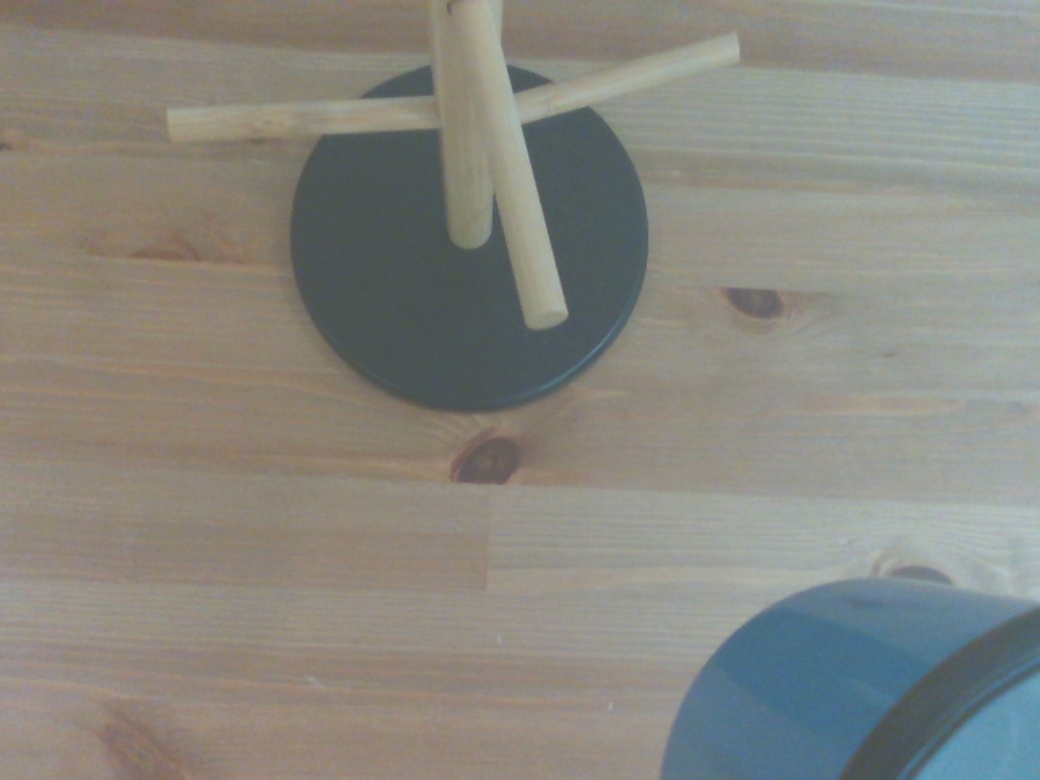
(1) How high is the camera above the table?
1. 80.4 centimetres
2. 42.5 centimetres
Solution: 2
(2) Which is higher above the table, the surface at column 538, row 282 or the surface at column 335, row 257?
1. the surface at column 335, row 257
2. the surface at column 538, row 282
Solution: 2
